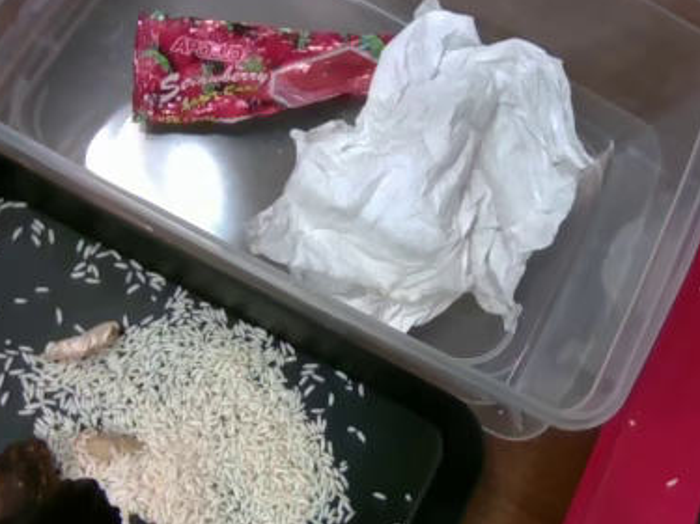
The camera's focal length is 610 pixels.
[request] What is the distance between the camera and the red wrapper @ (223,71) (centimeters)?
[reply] 30.2 cm
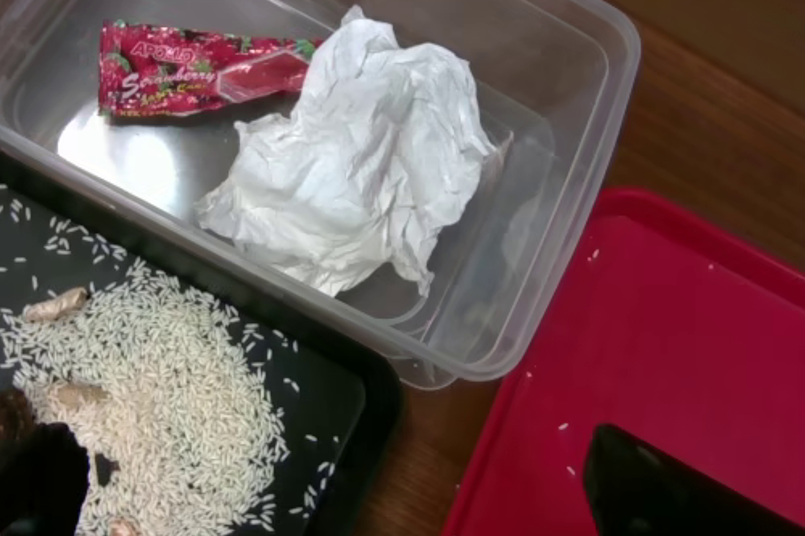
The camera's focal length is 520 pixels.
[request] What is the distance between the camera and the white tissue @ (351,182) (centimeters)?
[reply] 26.6 cm
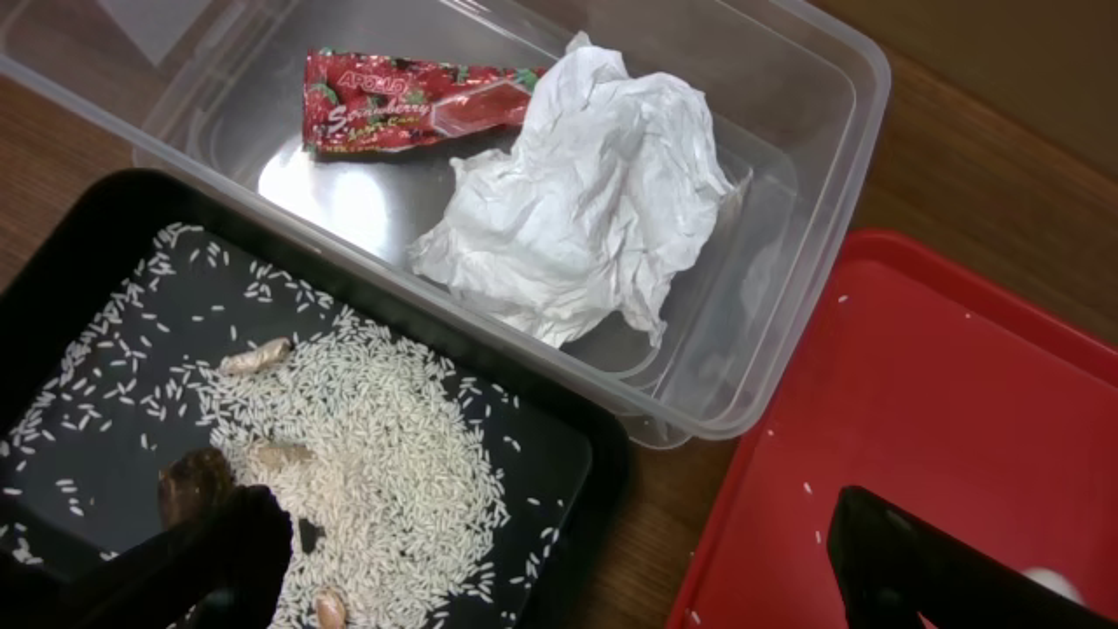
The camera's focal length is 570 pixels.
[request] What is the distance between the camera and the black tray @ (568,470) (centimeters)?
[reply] 28.6 cm
